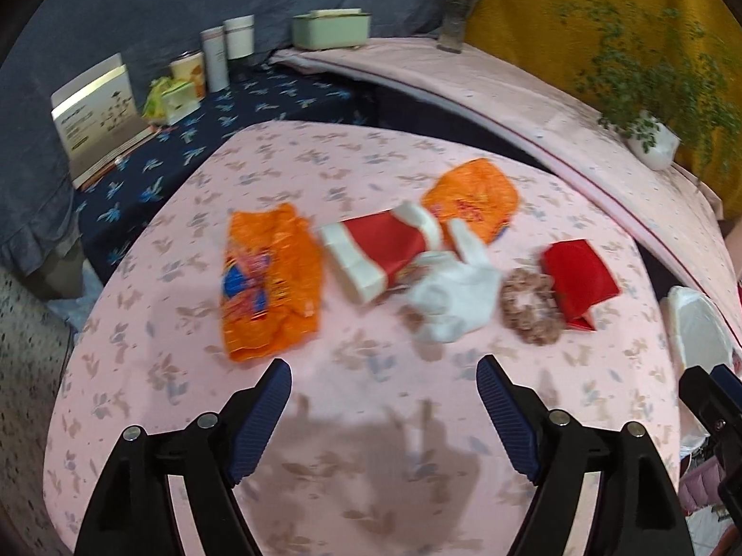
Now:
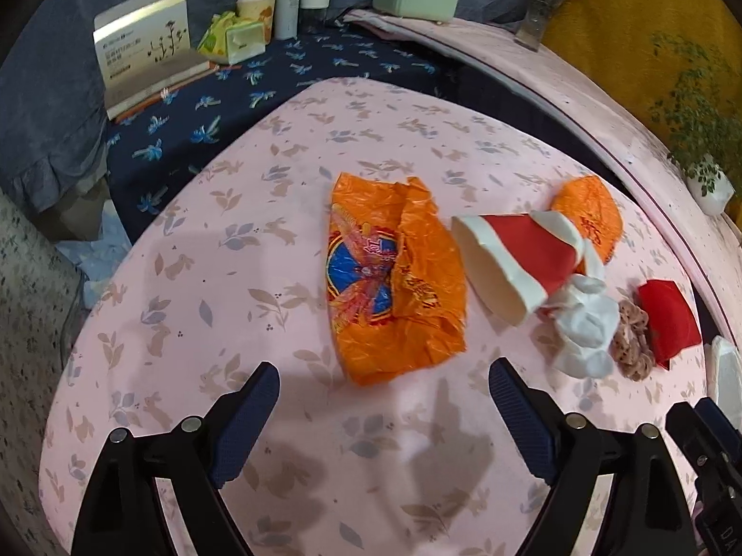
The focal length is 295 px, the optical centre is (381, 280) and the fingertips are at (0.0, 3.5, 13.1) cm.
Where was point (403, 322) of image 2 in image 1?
[268, 314]
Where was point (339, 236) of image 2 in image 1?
[232, 259]
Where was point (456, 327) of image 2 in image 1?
[304, 311]
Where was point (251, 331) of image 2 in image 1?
[177, 337]
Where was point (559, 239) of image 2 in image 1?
[407, 225]
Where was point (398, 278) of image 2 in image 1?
[269, 283]
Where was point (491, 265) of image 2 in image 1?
[333, 259]
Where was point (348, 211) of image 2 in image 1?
[240, 239]
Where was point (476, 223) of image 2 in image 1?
[332, 228]
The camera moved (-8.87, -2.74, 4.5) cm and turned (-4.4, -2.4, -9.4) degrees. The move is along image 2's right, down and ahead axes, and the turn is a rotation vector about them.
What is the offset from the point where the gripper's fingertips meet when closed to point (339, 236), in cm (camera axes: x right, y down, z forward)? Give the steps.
Same point in image 1: (232, 259)
Lens distortion: too large to triangulate
Depth by eye ~ 19.6 cm
Right of the camera = (x - centre x) * depth / focal length = (339 - 381) * 19.6 / 295 = -2.8 cm
Down from the camera = (y - centre y) * depth / focal length = (236 - 280) * 19.6 / 295 = -2.9 cm
Offset = (right, down, depth) - fingertips = (-2.8, -2.9, 19.6) - (0.0, 3.5, 13.1) = (-2.8, -6.4, 6.5) cm
Would the fingertips close on that exact spot? no
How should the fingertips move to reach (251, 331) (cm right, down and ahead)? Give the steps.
Same point in image 1: (177, 337)
Lens distortion: too large to triangulate
Depth by eye ~ 16.8 cm
Right of the camera ~ -8.1 cm
Down from the camera ~ 3.2 cm
Offset = (right, down, depth) - fingertips = (-8.1, 3.2, 16.8) - (0.0, 3.5, 13.1) = (-8.1, -0.3, 3.7) cm
Would the fingertips close on that exact spot? no
